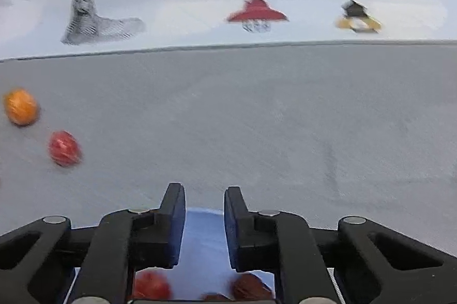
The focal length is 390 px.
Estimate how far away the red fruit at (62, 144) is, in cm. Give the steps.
Real size ~ 3.4 cm
Edge pixels: (59, 131), (67, 166)
Apparent size = sqrt((67 - 59)**2 + (166 - 131)**2) = 36 px
Distance = focal length * real size / apparent size = 390 * 3.4 / 36 = 36.8 cm
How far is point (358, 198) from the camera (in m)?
0.29
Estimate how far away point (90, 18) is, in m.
0.55
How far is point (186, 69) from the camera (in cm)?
44.5
